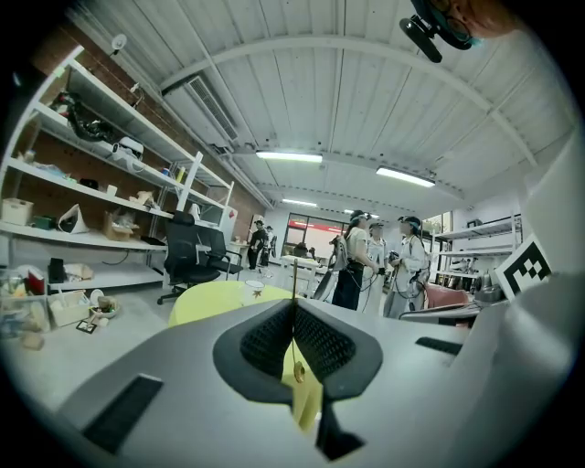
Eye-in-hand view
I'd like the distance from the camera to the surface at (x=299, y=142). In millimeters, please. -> 2541 mm
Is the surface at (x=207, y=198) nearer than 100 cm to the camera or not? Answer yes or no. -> no
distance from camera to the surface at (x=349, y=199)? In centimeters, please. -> 461.3 cm
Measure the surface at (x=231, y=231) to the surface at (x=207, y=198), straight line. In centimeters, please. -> 118.9 cm
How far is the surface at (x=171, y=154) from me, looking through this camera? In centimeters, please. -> 154.1 cm
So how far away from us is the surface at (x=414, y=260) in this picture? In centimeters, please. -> 136.2 cm
